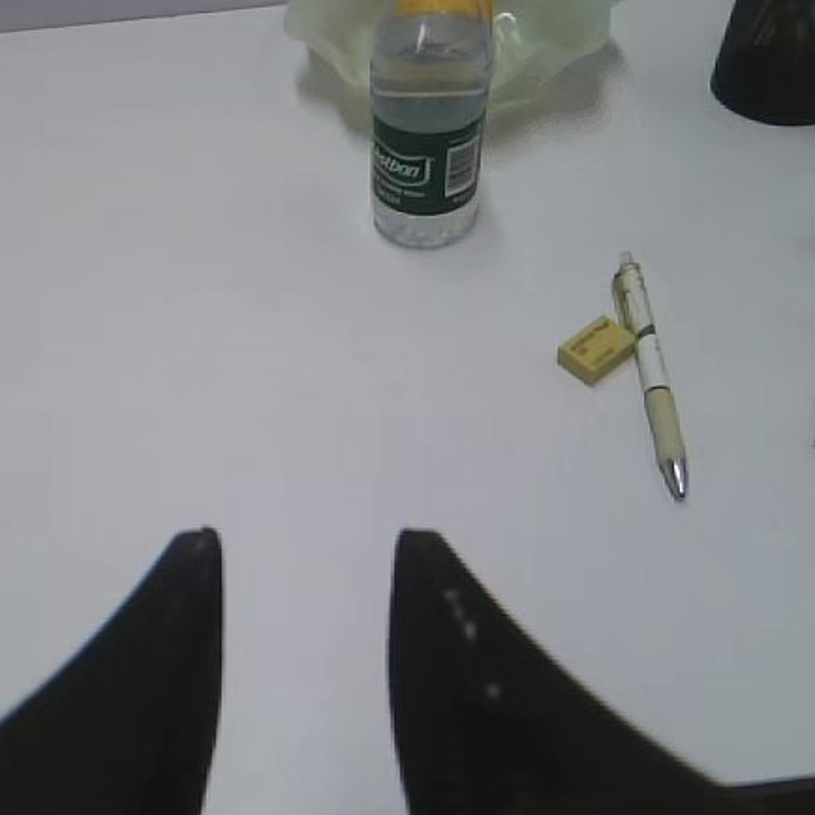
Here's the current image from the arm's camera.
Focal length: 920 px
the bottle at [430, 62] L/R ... Right.
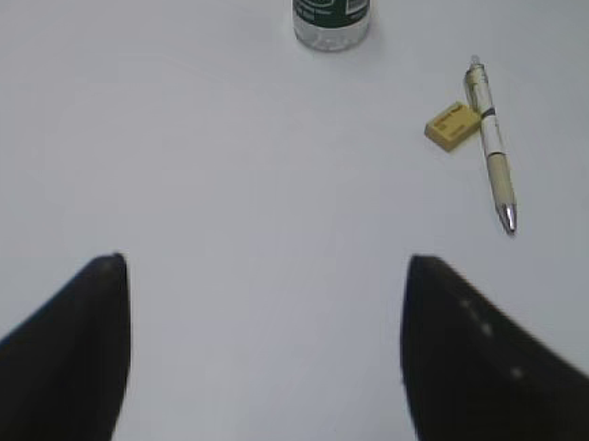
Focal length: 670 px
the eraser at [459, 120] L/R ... Right.
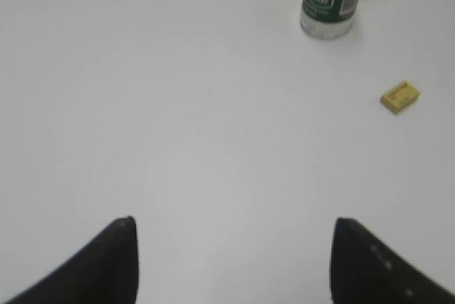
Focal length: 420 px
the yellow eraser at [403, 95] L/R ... Right.
